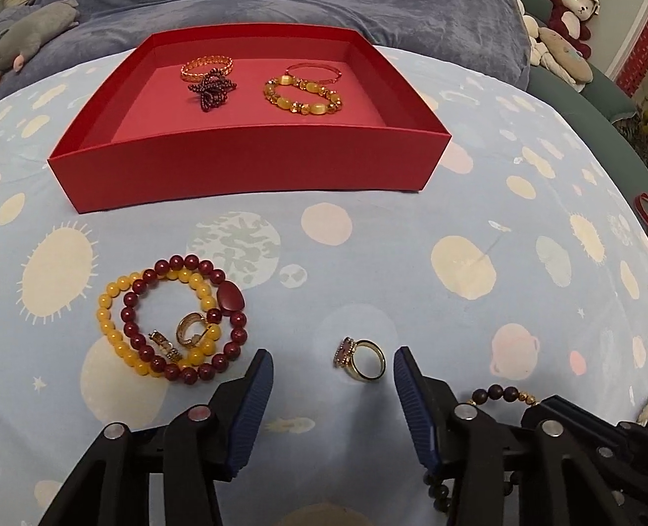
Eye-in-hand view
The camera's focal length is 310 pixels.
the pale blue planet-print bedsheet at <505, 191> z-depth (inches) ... 9
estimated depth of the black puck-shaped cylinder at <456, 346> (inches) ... not in this picture
